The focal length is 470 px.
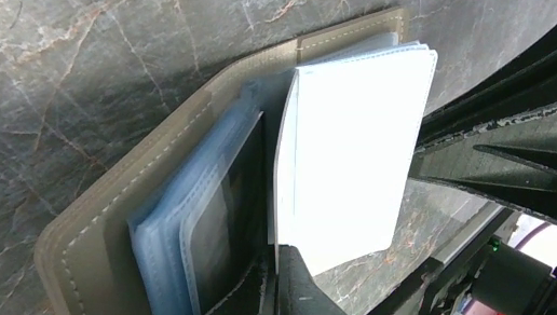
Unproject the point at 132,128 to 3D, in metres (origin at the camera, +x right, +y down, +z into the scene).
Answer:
(-0.036, -0.007, 0.116)

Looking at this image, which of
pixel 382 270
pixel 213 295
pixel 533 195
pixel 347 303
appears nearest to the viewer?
pixel 213 295

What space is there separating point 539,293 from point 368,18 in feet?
1.135

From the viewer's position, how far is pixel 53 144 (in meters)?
0.103

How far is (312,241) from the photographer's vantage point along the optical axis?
190mm

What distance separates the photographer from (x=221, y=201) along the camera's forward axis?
118 mm

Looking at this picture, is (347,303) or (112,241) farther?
(347,303)

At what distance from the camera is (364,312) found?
11.62 inches

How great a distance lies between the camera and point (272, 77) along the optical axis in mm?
144

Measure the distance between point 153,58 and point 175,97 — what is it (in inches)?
0.48

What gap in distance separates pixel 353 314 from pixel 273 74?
192 millimetres

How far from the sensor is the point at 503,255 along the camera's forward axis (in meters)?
0.429

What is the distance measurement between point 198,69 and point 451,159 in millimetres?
115

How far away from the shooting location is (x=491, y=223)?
45.4cm

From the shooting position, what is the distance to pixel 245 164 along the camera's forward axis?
0.132m

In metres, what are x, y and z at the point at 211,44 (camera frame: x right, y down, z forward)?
(-0.017, -0.029, 0.124)

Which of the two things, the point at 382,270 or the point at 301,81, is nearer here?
the point at 301,81

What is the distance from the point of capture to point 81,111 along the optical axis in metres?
0.105

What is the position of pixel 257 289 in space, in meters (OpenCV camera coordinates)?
(-0.005, 0.030, 0.104)

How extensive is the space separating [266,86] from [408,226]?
0.183 m

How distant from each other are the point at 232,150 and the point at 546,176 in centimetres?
13.7

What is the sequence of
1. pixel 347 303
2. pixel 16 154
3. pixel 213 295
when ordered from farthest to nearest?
pixel 347 303
pixel 213 295
pixel 16 154
